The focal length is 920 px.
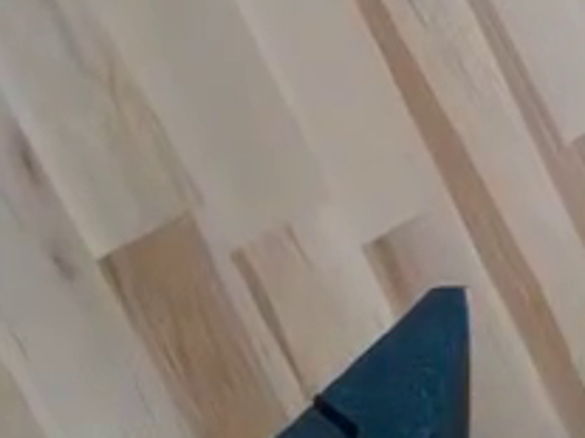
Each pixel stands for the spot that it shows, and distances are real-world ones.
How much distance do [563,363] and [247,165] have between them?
0.531ft

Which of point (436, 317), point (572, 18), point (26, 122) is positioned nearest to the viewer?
point (436, 317)

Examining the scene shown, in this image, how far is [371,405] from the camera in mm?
74

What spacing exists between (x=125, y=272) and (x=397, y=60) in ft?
0.443

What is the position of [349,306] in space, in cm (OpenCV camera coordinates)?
(2.5, 3.5, 37.6)

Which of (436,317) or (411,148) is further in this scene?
(411,148)

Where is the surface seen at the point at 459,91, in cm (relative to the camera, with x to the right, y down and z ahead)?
(7.1, -5.4, 37.9)

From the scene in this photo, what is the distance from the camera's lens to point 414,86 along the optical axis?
37.6 cm

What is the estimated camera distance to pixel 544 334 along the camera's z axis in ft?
1.280

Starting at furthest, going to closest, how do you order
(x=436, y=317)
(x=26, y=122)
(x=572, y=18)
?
(x=572, y=18), (x=26, y=122), (x=436, y=317)

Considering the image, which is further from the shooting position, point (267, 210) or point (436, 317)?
point (267, 210)

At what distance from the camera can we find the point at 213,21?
14.26 inches

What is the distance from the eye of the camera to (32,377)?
359mm

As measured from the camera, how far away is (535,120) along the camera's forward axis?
1.261 feet

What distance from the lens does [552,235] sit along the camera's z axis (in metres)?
0.388

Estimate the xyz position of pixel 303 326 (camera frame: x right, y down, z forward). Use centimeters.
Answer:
(0.6, 4.2, 37.4)

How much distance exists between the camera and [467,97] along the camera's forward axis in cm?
37.9

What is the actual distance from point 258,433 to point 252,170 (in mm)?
103

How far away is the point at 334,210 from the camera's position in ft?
1.225

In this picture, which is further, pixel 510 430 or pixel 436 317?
pixel 510 430

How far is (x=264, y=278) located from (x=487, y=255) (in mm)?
94

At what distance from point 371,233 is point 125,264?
0.096 m

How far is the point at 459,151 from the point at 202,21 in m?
0.116
